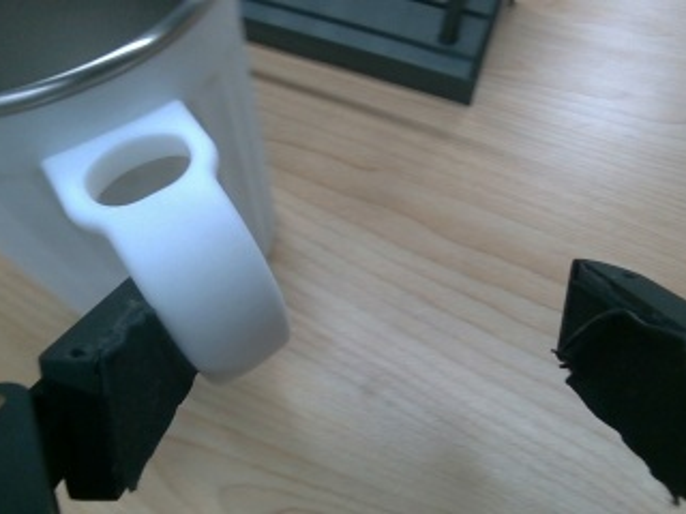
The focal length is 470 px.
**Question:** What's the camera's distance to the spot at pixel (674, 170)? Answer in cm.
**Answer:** About 19.3 cm.

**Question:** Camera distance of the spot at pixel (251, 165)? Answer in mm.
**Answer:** About 140 mm from the camera.

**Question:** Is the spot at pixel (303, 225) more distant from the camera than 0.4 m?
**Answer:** No.

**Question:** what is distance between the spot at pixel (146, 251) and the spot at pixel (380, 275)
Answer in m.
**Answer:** That's roughly 0.098 m.

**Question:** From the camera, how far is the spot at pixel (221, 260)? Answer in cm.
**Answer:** About 8.9 cm from the camera.

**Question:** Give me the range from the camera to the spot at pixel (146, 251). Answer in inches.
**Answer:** 3.4 in or so.

